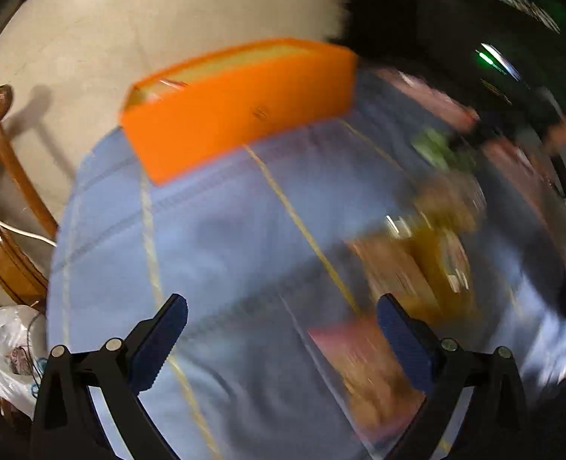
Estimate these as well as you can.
Operator: Does the spot at (321, 415) sit beyond the 8.3 centimetres mark from the camera? Reply YES or NO.
Robot: YES
Operator: Depth-wise, the spot at (108, 314) or the spot at (415, 198): which comes first?
Robot: The spot at (108, 314)
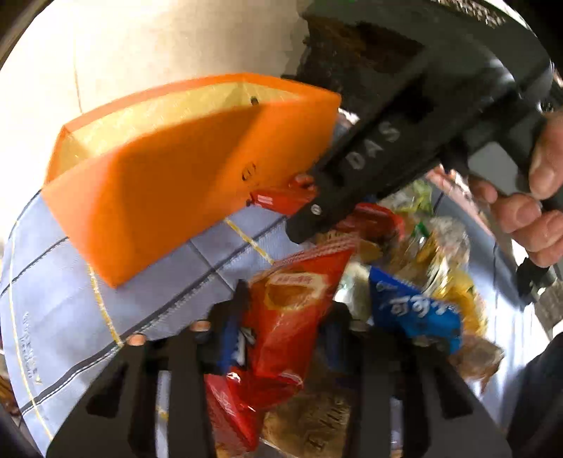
Operator: Does the spot at (202, 239) sit beyond the 40 centimetres mark from the camera? Reply YES or NO.
Robot: NO
Operator: Depth-wise, the spot at (453, 177) or the spot at (282, 114): which comes first?
Robot: The spot at (282, 114)
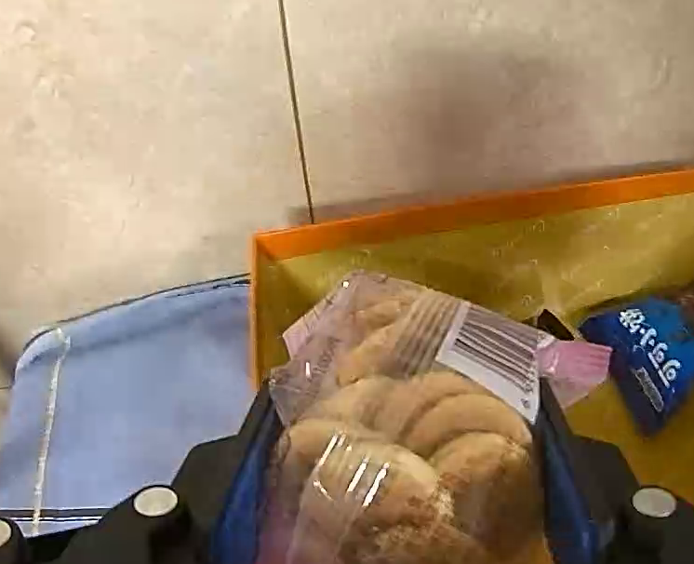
Operator: Does the spot at (527, 310) sit beyond the 49 centimetres mark from the camera? Reply YES or NO.
Robot: NO
Operator: Depth-wise, the spot at (555, 174) or the spot at (538, 217): which comes first?
Robot: The spot at (538, 217)
